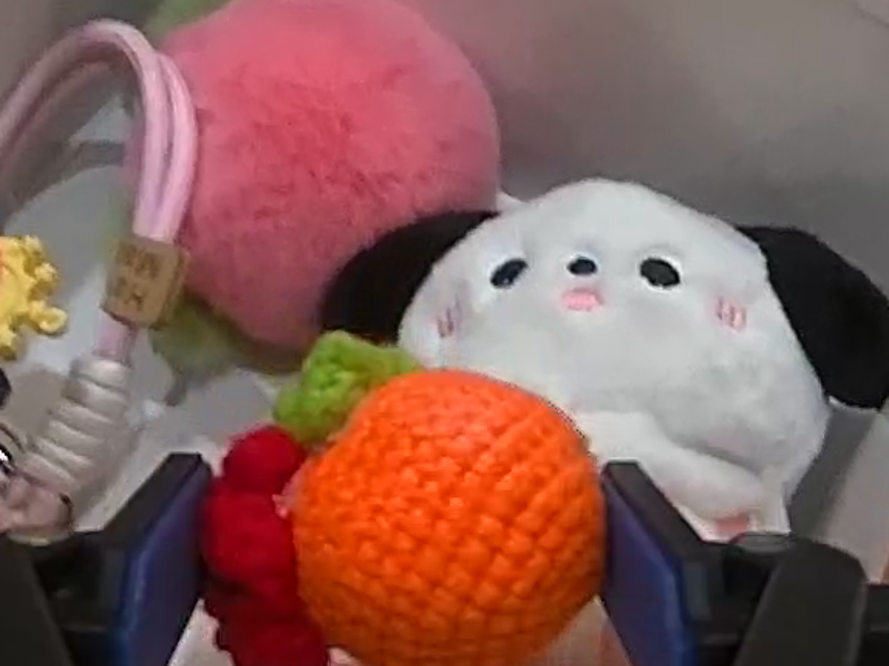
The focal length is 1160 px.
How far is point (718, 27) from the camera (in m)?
0.22
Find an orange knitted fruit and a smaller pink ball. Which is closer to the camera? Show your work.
Orange knitted fruit: at (446, 521), depth: about 11.8 cm
Smaller pink ball: at (344, 116), depth: about 23.6 cm
Compare the depths: 11.8 < 23.6
Closer: orange knitted fruit
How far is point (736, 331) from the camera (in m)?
0.20
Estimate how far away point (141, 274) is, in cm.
23.1
